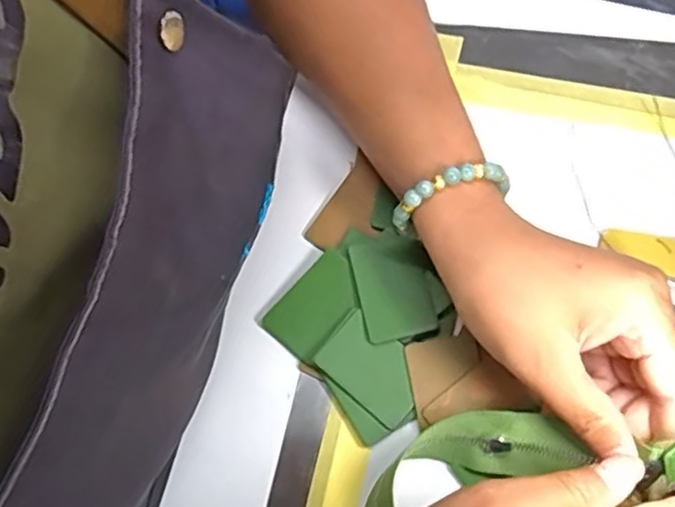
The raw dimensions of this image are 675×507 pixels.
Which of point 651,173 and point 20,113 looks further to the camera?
point 651,173

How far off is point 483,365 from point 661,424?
8.7cm

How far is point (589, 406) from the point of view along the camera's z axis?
0.25m

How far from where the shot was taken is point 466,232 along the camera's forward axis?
10.59 inches

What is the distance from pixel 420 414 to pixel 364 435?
0.03m

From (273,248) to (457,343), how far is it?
0.11 metres

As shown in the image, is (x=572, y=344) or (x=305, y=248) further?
(x=305, y=248)

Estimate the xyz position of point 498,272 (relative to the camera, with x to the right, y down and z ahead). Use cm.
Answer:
(6.6, 0.8, 25.8)

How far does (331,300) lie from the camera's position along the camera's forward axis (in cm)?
32.5

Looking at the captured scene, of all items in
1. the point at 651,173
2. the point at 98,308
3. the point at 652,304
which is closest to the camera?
the point at 98,308

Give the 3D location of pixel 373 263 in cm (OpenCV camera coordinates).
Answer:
(2.0, 0.6, 32.9)

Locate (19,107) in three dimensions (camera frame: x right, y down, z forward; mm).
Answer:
(-87, -40, 194)

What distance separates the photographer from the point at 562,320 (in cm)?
24.8

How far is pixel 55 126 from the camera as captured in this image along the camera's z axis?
20.2 centimetres

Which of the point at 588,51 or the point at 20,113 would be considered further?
the point at 588,51

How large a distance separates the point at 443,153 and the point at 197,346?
13.1 cm

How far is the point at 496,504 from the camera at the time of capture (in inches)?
8.66

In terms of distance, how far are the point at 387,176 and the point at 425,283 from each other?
2.22 inches

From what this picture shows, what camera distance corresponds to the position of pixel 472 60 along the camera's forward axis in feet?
1.21

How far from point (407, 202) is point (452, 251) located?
0.03 m

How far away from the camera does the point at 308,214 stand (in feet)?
1.14

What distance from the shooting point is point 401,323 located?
318mm

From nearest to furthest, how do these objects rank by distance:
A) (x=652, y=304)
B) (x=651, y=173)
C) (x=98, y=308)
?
1. (x=98, y=308)
2. (x=652, y=304)
3. (x=651, y=173)
